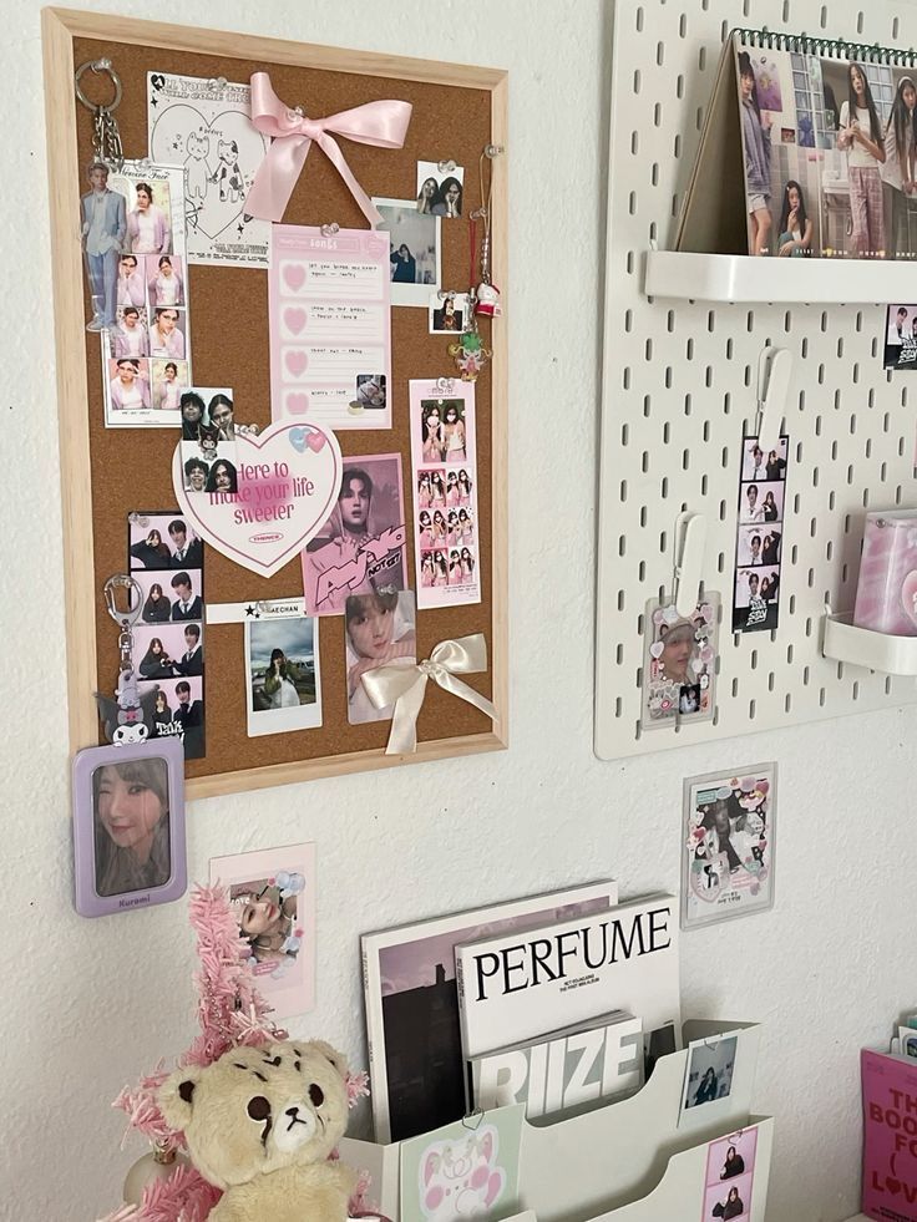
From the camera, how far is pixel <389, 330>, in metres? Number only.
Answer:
1.33
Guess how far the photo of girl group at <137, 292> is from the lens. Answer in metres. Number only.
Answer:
1.23
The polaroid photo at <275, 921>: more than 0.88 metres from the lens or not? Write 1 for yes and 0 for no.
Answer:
1
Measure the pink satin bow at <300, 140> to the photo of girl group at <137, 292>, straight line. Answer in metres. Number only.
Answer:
0.14
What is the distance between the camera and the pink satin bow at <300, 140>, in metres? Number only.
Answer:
1.27
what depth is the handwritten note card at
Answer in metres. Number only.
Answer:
1.31
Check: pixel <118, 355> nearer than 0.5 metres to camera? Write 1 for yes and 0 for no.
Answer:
0
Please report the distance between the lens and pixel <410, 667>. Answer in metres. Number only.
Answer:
1.37
